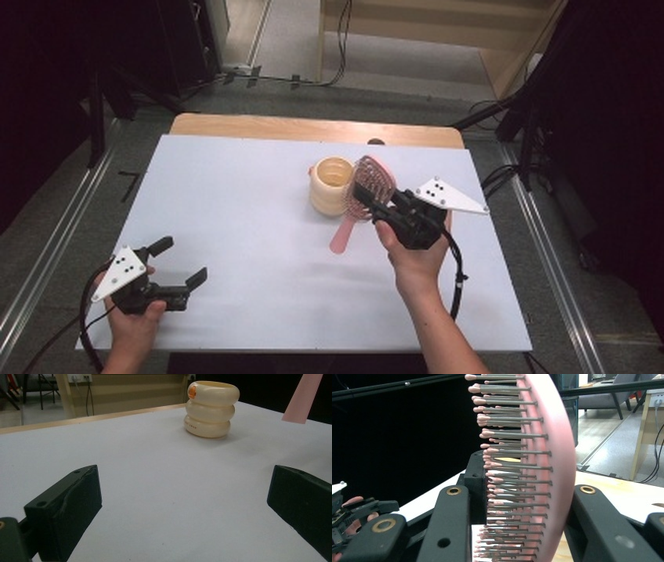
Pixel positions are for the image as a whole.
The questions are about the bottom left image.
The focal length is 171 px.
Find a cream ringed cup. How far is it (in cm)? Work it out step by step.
Pixel: (211, 409)
Edges: (185, 406), (234, 412)
Size in pixels = sqrt((234 - 185)^2 + (412 - 406)^2) = 49 px
Physical size: about 9.9 cm
Distance from the camera = focal length * physical size / size in pixels = 171 * 9.9 / 49 = 34.5 cm
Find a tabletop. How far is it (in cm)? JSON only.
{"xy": [157, 491], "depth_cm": 21.5}
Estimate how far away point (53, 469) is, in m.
0.238
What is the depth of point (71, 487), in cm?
6.8
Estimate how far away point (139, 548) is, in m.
0.153
